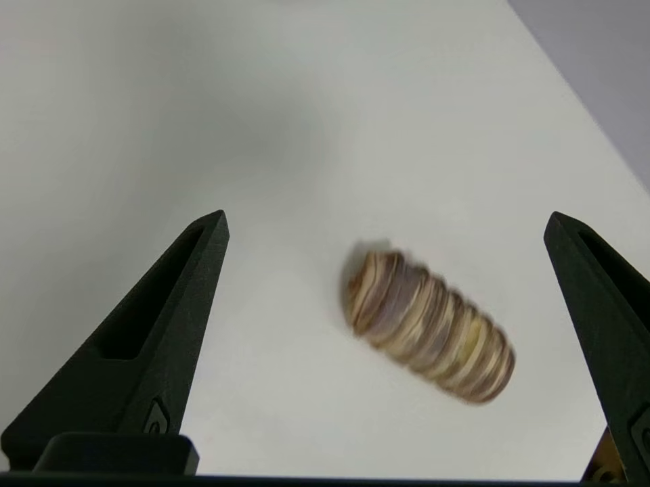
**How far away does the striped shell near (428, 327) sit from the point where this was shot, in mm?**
approximately 308 millimetres

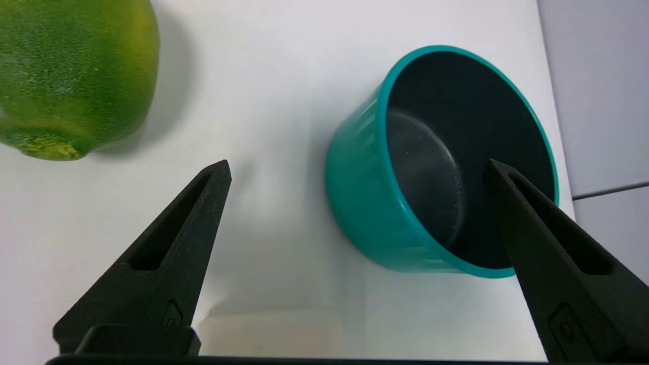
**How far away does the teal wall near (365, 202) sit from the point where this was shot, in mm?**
approximately 151 millimetres

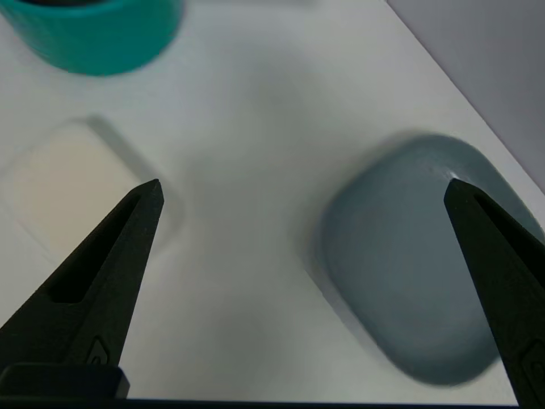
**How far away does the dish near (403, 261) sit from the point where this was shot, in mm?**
approximately 242 millimetres

